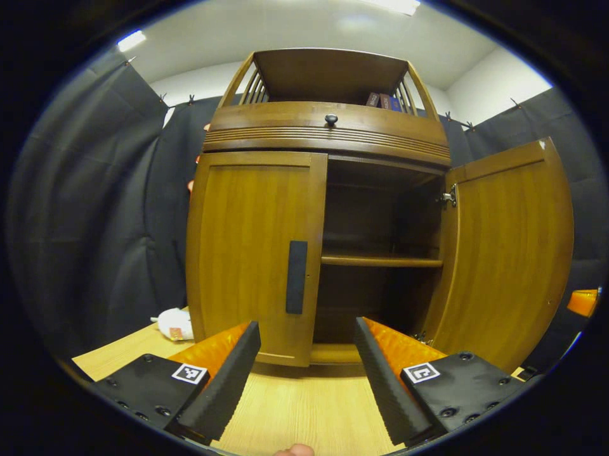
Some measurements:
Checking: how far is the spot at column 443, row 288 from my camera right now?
The depth is 34.7 centimeters.
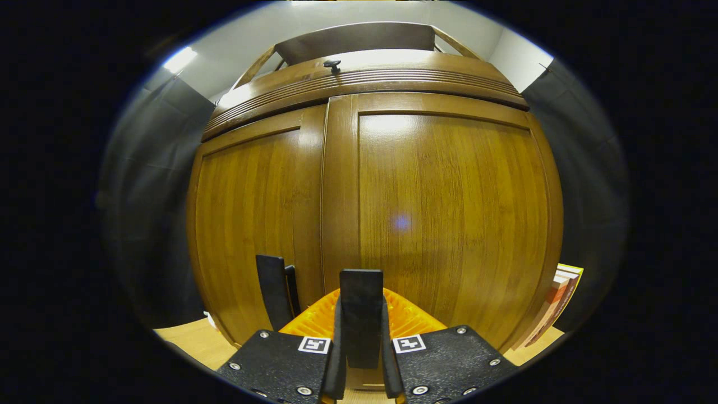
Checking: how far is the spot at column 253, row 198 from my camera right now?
The depth is 19.5 centimeters.
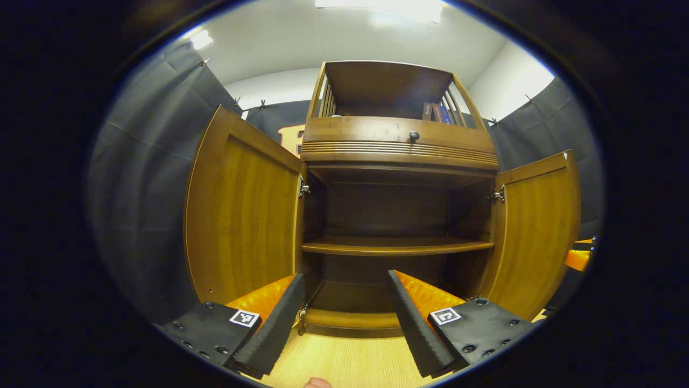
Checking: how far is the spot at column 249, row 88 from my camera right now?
The depth is 156.8 centimeters.
